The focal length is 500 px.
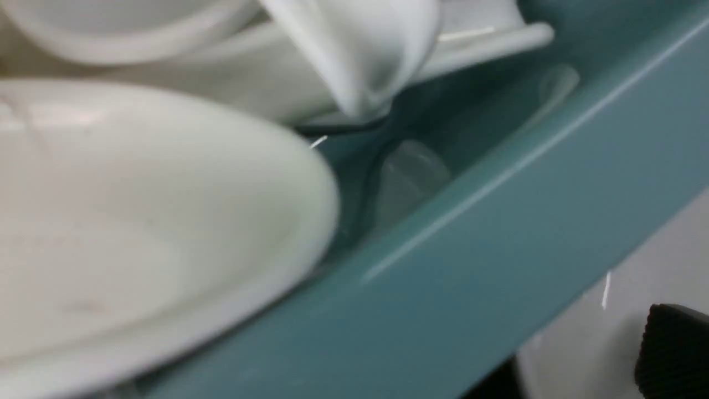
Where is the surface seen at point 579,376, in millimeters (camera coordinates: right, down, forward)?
(55, 42, 123)

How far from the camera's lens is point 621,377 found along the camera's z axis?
116 millimetres

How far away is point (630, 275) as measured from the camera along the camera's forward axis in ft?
0.420

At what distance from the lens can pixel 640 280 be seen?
0.128 m

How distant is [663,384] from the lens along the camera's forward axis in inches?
3.86

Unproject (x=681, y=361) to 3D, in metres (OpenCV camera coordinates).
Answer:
(0.061, 0.029, 0.094)

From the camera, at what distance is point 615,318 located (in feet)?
0.412

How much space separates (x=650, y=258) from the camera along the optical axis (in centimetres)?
12.9

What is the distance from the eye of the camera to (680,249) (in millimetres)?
131

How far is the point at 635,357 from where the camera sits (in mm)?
115

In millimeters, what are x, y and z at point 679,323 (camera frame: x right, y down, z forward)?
(65, 24, 101)

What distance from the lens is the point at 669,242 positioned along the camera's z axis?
0.429 ft
